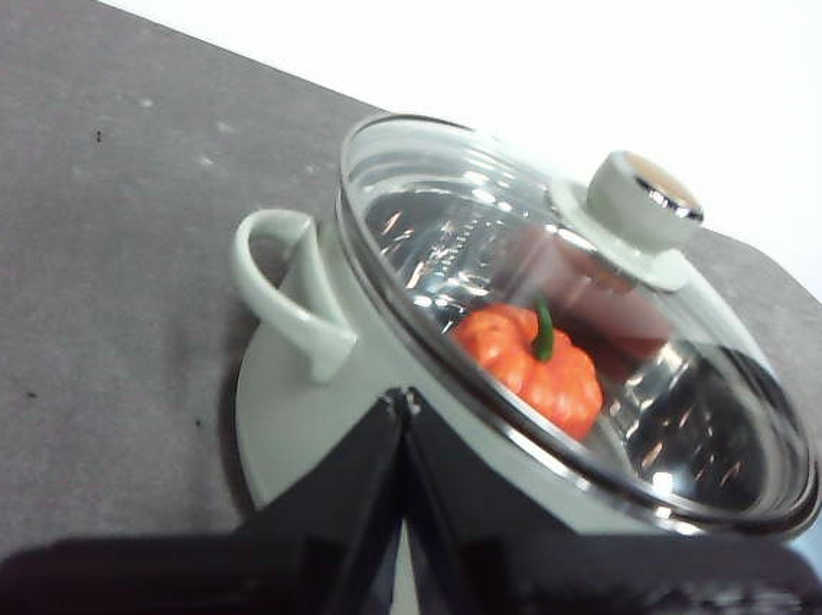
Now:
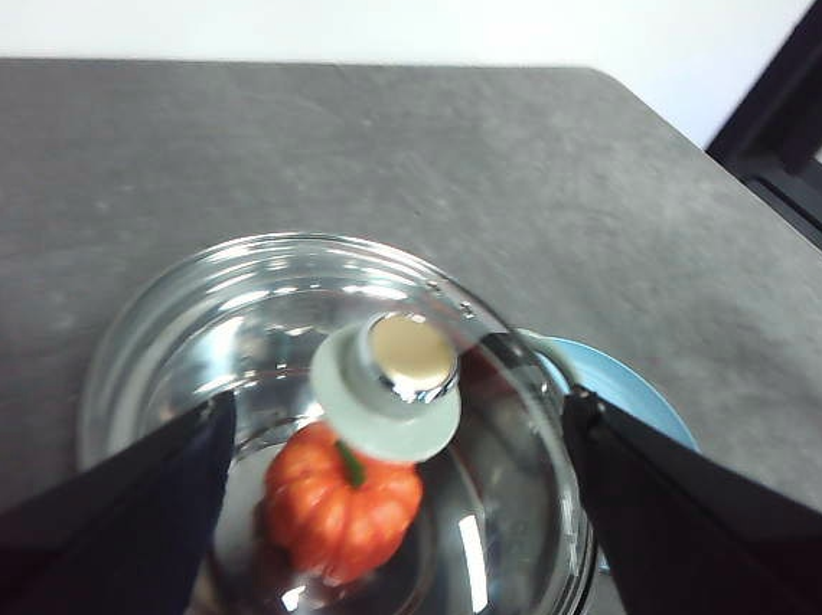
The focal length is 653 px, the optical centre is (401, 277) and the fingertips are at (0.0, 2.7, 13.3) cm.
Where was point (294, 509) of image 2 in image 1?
[481, 350]
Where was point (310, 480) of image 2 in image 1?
[499, 334]
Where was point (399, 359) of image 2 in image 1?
[650, 176]
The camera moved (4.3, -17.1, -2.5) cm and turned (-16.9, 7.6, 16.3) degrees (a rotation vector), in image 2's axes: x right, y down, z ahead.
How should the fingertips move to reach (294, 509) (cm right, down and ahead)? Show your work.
Same point in image 1: (481, 350)
Lens distortion: small
Without the rotation = (481, 350) rotated by (16.9, -7.6, -16.3) degrees = (385, 145)
Parallax in y = 145 - 509 = -364 px
Pixels from centre = 145 - 277 = -132 px
Depth = (focal length * move down - pixels from centre * move ahead) / parallax = (653 * (-17.1) - (-132) * (-2.5)) / (-364) = (-11166.3 - 330) / (-364) = -11496.3 / (-364) = 31.6 cm
Right of the camera = (x - centre x) * depth / focal length = (294 - 401) * 31.6 / 653 = -5.2 cm
Down from the camera = (y - centre y) * depth / focal length = (509 - 277) * 31.6 / 653 = 11.2 cm
From the fingertips = (right, down, depth) - fingertips = (-5.2, 11.2, 31.6) - (0.0, 2.7, 13.3) = (-5.2, 8.5, 18.3) cm
Is that point where the fingertips would close? no
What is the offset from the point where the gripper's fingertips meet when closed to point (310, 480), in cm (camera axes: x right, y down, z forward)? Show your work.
Same point in image 1: (499, 334)
Lens distortion: small
Without the rotation = (499, 334) rotated by (16.9, -7.6, -16.3) degrees = (398, 124)
Parallax in y = 124 - 480 = -356 px
Pixels from centre = 124 - 277 = -153 px
Depth = (focal length * move down - pixels from centre * move ahead) / parallax = (653 * (-17.1) - (-153) * (-2.5)) / (-356) = (-11166.3 - 382.5) / (-356) = -11548.8 / (-356) = 32.4 cm
Right of the camera = (x - centre x) * depth / focal length = (310 - 401) * 32.4 / 653 = -4.5 cm
Down from the camera = (y - centre y) * depth / focal length = (480 - 277) * 32.4 / 653 = 10.1 cm
From the fingertips = (right, down, depth) - fingertips = (-4.5, 10.1, 32.4) - (0.0, 2.7, 13.3) = (-4.5, 7.4, 19.1) cm
Is that point where the fingertips would close? no
